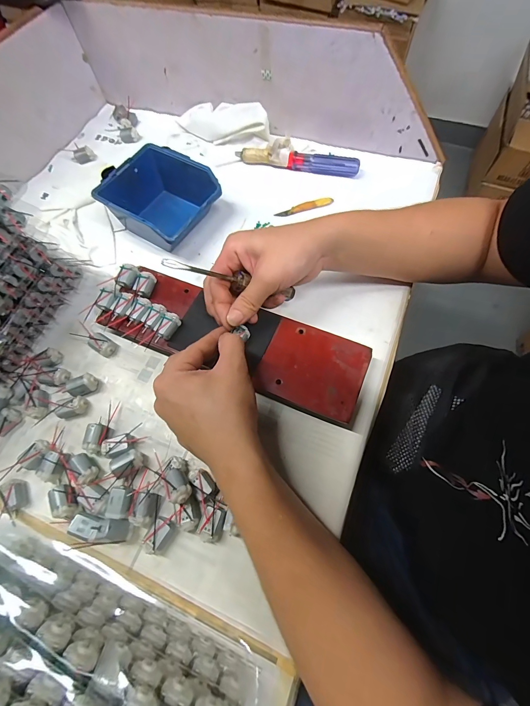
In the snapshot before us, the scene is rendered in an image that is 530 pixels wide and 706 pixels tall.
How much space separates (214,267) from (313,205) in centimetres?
21.1

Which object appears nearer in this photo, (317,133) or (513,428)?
(513,428)

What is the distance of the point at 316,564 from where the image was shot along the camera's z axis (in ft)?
0.67

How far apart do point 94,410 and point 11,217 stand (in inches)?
7.89

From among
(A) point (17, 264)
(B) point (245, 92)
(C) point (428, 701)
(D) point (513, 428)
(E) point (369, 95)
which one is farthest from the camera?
(B) point (245, 92)

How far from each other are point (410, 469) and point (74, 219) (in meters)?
0.56

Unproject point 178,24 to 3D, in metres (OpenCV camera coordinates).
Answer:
(-0.115, -0.439, 0.408)

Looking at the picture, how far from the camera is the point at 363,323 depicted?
35.3 cm

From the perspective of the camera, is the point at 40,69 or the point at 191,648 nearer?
the point at 191,648

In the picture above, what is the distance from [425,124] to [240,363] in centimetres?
42.0

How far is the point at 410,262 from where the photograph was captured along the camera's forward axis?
12.79 inches

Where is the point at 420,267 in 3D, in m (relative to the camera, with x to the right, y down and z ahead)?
(0.169, -0.092, 0.331)

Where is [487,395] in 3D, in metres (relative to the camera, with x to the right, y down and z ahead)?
(0.257, 0.049, 0.352)

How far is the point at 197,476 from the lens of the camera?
0.28 meters

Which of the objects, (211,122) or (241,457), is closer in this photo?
(241,457)

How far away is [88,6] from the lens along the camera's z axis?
0.43 m

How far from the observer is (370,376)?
0.33 m

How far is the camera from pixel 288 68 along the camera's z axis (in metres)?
0.41

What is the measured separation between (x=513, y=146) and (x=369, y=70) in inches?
47.38

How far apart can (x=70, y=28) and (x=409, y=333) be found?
1.24m

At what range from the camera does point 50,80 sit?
1.553ft

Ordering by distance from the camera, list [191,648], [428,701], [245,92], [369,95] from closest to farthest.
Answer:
[428,701]
[191,648]
[369,95]
[245,92]

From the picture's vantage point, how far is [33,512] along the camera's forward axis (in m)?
0.29
